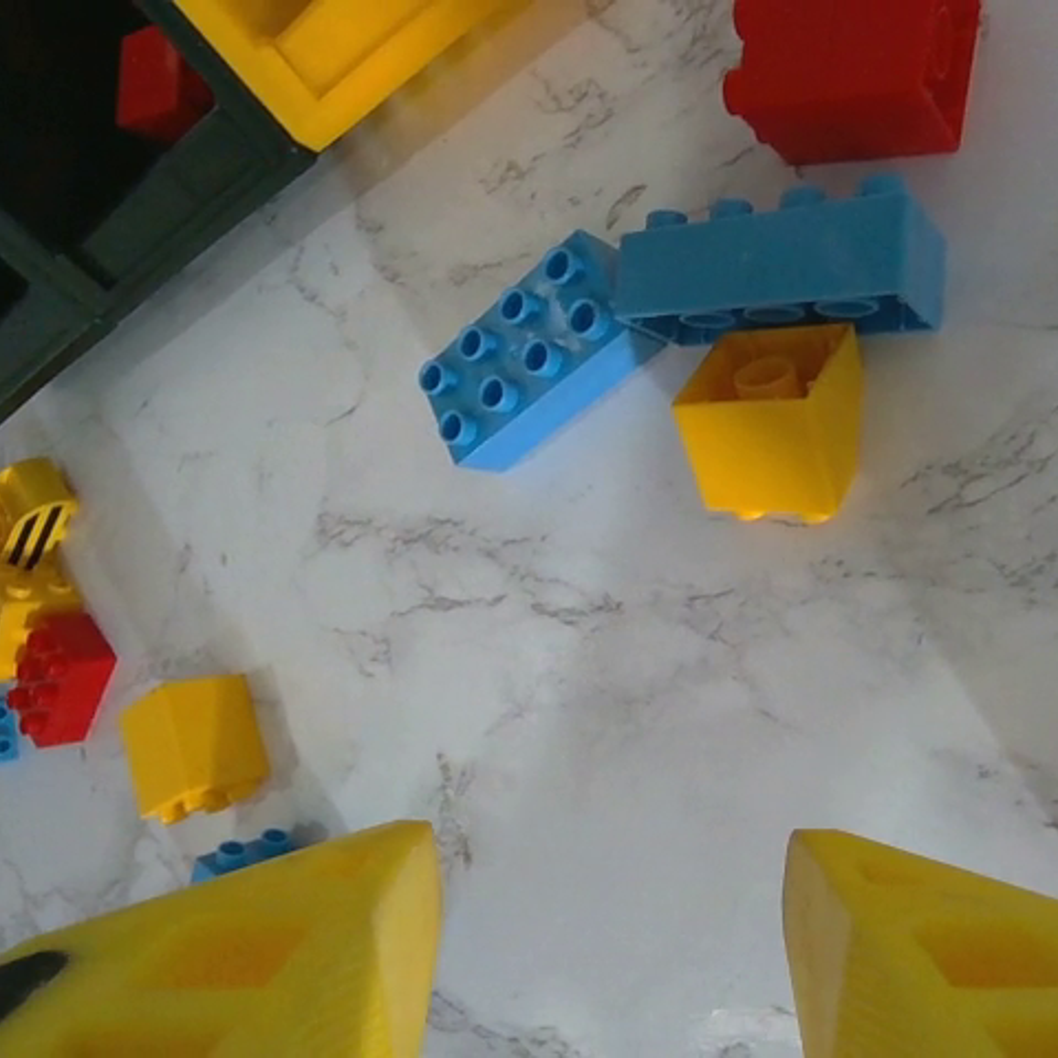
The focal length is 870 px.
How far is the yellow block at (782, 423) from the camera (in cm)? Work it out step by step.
Physical size ≈ 4.0 cm
Edges: (677, 423), (860, 423)
Apparent size = 860 − 677 = 183 px
Distance from the camera = focal length × physical size / apparent size = 870 × 4.0 / 183 = 19.0 cm
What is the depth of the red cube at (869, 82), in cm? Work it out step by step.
Physical size ≈ 4.9 cm
Edges: (726, 82), (968, 82)
Apparent size = 968 − 726 = 242 px
Distance from the camera = focal length × physical size / apparent size = 870 × 4.9 / 242 = 17.6 cm
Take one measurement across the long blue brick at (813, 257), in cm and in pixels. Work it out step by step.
Physical size ≈ 6.8 cm
Edges: (620, 268), (944, 251)
Apparent size = √((944 − 620)² + (268 − 251)²) = 324 px
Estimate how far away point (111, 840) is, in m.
0.366
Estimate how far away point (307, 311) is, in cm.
30.2
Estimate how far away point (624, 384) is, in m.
0.228
